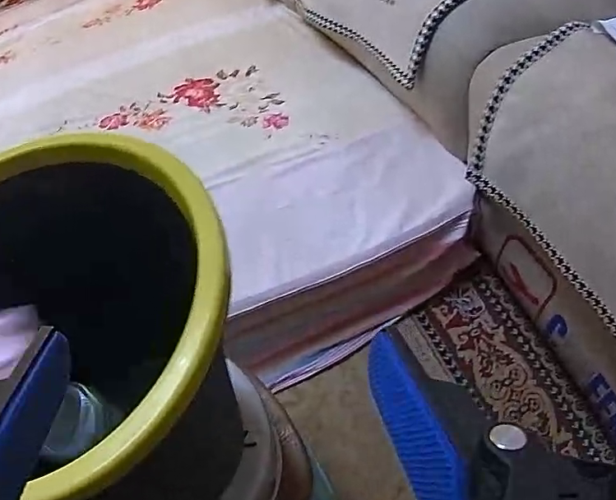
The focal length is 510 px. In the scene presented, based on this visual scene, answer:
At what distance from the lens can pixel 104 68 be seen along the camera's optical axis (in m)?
1.289

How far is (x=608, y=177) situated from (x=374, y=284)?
0.432 m

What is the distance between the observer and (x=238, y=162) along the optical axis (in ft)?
3.183

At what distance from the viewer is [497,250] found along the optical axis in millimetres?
893

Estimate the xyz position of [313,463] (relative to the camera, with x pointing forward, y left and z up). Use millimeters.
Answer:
(509, -13, -228)

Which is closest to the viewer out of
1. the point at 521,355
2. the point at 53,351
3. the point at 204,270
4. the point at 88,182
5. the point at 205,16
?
the point at 53,351

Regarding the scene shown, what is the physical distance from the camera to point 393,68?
35.75 inches

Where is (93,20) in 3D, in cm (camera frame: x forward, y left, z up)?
(153.7, 73.8, 81.0)

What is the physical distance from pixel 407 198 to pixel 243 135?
1.229ft

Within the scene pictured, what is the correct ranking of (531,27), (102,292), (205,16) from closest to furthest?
1. (102,292)
2. (531,27)
3. (205,16)

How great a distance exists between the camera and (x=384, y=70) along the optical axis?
0.979 meters

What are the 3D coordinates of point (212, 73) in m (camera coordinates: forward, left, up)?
(1.195, 0.231, 0.441)

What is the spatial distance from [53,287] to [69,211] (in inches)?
2.54

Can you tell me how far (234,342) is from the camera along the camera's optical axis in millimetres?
804

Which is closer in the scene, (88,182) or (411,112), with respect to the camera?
(88,182)

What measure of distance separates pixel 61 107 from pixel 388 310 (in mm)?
973

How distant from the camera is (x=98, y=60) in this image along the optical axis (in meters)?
1.327

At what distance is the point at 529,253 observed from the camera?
0.801 metres

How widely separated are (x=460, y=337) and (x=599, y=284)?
14.03 inches

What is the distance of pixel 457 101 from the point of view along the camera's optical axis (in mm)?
816

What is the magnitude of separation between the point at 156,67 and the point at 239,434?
113.1 centimetres

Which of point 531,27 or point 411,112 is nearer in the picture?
point 531,27
